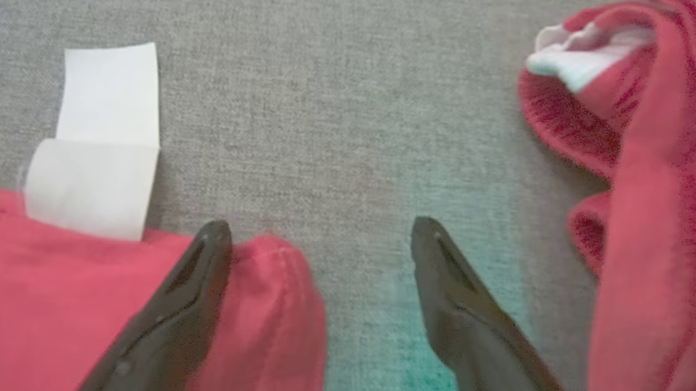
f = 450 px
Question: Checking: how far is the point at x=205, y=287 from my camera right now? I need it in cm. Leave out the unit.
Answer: 8.3

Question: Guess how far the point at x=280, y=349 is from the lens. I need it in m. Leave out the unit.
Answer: 0.095

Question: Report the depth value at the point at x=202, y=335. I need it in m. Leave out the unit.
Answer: 0.081

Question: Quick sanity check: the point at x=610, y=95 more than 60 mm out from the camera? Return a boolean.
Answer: true

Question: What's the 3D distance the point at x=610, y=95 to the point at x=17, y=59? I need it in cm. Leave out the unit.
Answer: 15.4

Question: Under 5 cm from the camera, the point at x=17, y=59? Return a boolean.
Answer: false

